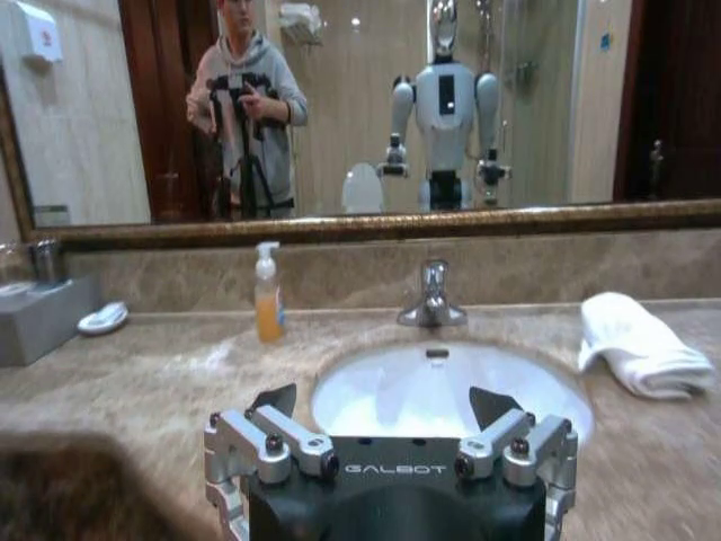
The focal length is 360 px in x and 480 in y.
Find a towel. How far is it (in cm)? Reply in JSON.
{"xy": [637, 344], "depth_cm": 55.2}
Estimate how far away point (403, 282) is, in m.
0.846
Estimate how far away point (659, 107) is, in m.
1.639
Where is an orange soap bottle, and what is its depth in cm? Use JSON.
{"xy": [267, 300], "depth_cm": 75.4}
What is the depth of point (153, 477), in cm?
47.3
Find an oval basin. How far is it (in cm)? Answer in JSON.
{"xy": [451, 390], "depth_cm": 69.9}
